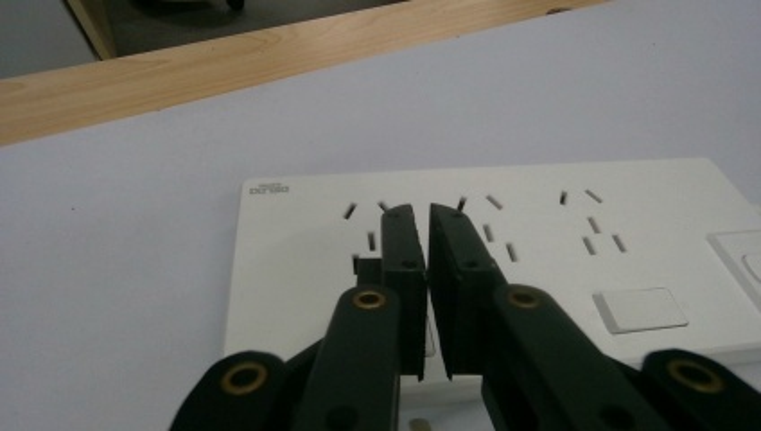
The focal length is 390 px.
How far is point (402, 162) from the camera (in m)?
0.20
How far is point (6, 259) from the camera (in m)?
0.15
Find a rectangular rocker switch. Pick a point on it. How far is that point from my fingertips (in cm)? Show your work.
Where the fingertips would meet: at (414, 241), depth ≈ 11.4 cm
Rectangular rocker switch: at (639, 311), depth ≈ 13.0 cm
Forward = object depth − fingertip depth = 13.0 − 11.4 = 1.6 cm
Right of the fingertips ≈ 7.8 cm
Down from the fingertips ≈ 2.5 cm
Straight-line distance = √(forward² + right² + down²) = √(1.6² + 7.8² + 2.5²) = 8.3 cm
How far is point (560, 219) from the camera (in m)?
0.15
